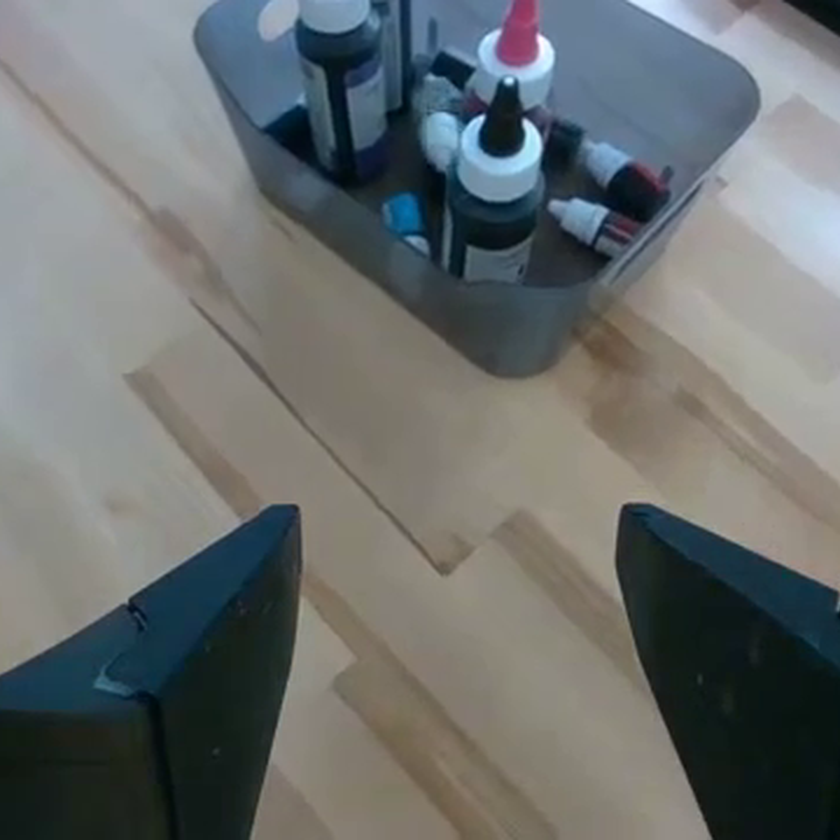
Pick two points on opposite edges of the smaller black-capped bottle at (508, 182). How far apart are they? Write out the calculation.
Real size ≈ 3.2 cm
Opposite edges: (450, 171), (542, 189)
Size in the image = √((542 − 450)² + (189 − 171)²) = 94 px
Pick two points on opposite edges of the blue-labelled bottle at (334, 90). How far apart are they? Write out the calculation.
Real size ≈ 3.3 cm
Opposite edges: (306, 94), (383, 86)
Size in the image = √((383 − 306)² + (94 − 86)²) = 77 px
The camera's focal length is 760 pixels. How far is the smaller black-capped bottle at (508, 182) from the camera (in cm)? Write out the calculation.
Depth = focal length × real size / size in the image = 760 × 3.2 / 94 = 25.9 cm
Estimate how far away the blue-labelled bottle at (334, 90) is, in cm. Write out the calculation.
Depth = focal length × real size / size in the image = 760 × 3.3 / 77 = 32.6 cm
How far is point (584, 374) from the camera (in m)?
0.33
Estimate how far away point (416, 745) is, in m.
0.27
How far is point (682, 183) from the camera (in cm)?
35.2
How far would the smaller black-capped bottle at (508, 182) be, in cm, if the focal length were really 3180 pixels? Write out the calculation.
Depth = focal length × real size / size in the image = 3180 × 3.2 / 94 = 108.3 cm
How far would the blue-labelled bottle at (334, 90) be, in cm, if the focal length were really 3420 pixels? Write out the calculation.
Depth = focal length × real size / size in the image = 3420 × 3.3 / 77 = 146.6 cm
